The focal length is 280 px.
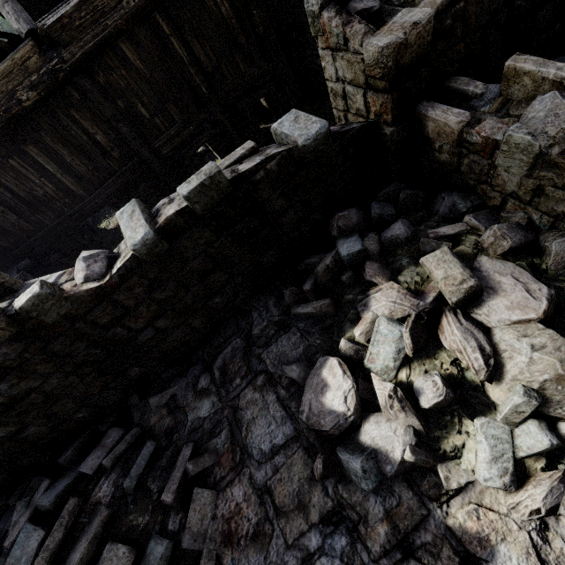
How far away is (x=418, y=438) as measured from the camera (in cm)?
302

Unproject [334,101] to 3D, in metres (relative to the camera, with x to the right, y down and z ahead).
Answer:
(0.83, -2.90, 4.54)

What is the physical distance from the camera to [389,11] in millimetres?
3562

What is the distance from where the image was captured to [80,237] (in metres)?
8.48

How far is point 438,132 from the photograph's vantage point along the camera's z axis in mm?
3689

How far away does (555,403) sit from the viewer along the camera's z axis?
8.27 ft

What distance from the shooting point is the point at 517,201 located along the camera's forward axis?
11.2 ft

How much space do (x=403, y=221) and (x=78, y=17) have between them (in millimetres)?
8120

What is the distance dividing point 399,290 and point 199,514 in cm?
378

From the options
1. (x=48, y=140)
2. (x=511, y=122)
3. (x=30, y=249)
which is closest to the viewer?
(x=511, y=122)

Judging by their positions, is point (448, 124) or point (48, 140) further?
point (48, 140)

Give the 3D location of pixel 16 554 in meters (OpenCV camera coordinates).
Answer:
(-3.38, 3.46, 3.59)

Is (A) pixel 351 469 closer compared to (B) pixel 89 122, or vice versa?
(A) pixel 351 469

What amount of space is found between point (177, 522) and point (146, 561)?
45cm

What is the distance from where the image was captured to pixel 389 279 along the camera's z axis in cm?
365

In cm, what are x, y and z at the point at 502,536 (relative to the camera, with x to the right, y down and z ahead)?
(203, 234, 261)

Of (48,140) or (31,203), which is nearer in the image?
(48,140)

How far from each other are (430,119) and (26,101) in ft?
27.6

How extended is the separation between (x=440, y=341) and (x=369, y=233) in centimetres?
175

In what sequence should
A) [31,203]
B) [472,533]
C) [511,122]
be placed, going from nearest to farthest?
1. [472,533]
2. [511,122]
3. [31,203]

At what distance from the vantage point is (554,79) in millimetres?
2719

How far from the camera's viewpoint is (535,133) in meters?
2.78

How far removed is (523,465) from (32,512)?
6.02 meters
